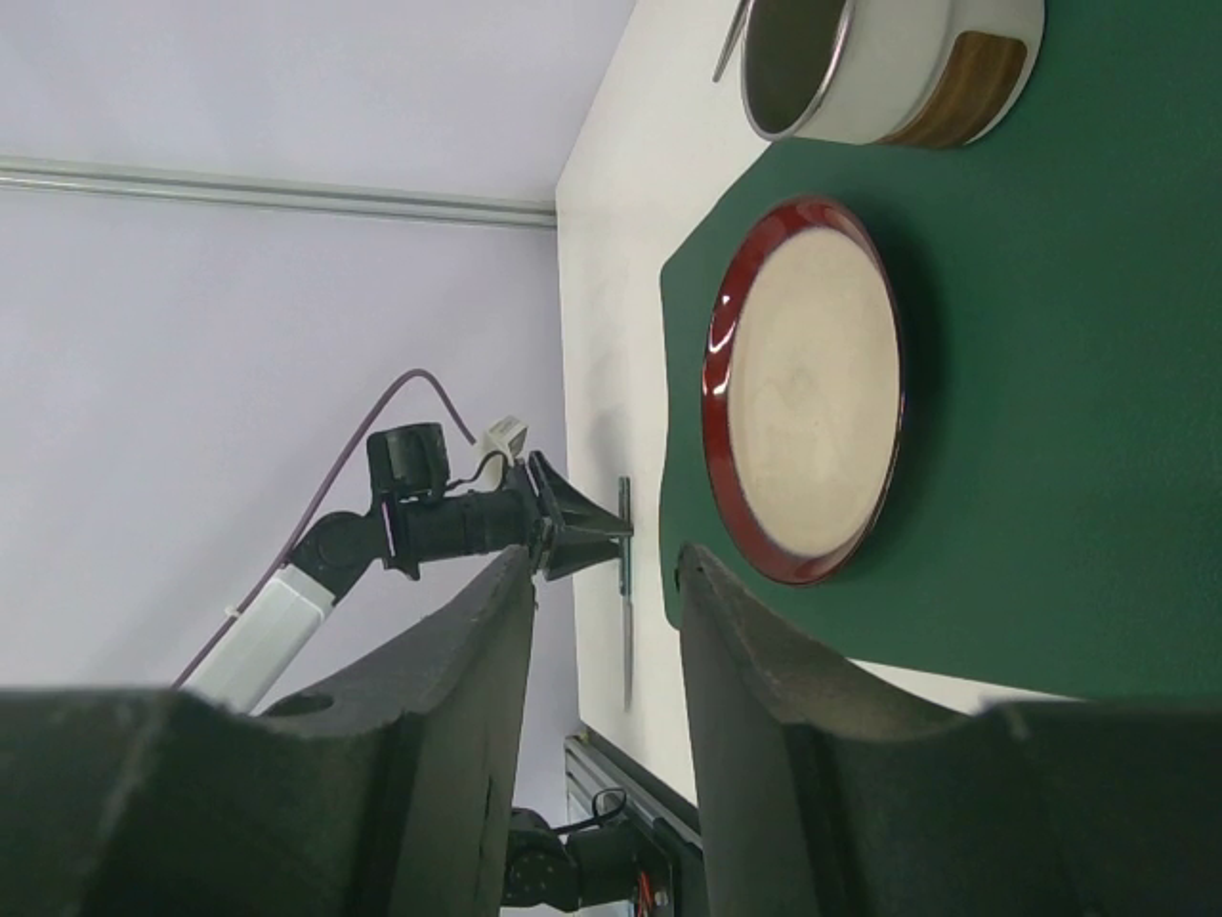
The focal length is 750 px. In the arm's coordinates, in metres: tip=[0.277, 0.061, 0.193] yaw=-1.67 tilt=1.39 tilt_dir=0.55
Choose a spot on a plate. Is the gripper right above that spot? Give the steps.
Plate: at (812, 392)
Going straight down, the gripper lands: right of the picture
Offset right in the picture ≈ -0.198 m
Offset up in the picture ≈ 0.062 m
Picture right, in the arm's axes = (cos(yaw), sin(yaw)) = (cos(-1.67), sin(-1.67)) = (-0.099, -0.995)
Picture up, in the arm's axes = (-sin(yaw), cos(yaw)) = (0.995, -0.099)
Move = offset right × picture right + offset up × picture up = -0.198 × (-0.099, -0.995) + 0.062 × (0.995, -0.099) = (0.081, 0.191) m
Goal = tip + move = (0.277, 0.061) + (0.081, 0.191) = (0.358, 0.252) m
Distance to move = √(0.081² + 0.191²) = 0.207 m
Lined up (within 0.02 m)? 0.207 ≥ 0.02, so no
